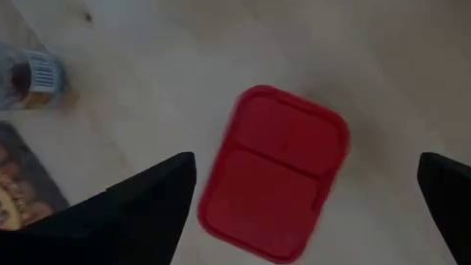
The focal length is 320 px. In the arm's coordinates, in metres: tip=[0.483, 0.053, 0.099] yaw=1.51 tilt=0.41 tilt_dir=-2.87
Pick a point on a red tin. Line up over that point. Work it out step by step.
Red tin: pixel (275, 173)
Going straight down, the gripper lands at: (308, 160)
Gap right in the picture ~ -0.013 m
Gap up in the picture ~ -0.006 m
Picture right, in the arm's axes = (cos(yaw), sin(yaw)) = (cos(1.51), sin(1.51)) = (0.061, 0.998)
Picture up, in the arm's axes = (-sin(yaw), cos(yaw)) = (-0.998, 0.061)
Move = gap right * picture right + gap up * picture up = -0.013 * (0.061, 0.998) + (-0.006) * (-0.998, 0.061) = (0.005, -0.013) m
Goal = tip + move = (0.483, 0.053) + (0.005, -0.013) = (0.488, 0.040) m
Distance to move = sqrt(0.005**2 + (-0.013)**2) = 0.014 m
Lined up before moving (within 0.02 m)? 0.014 < 0.02, so yes
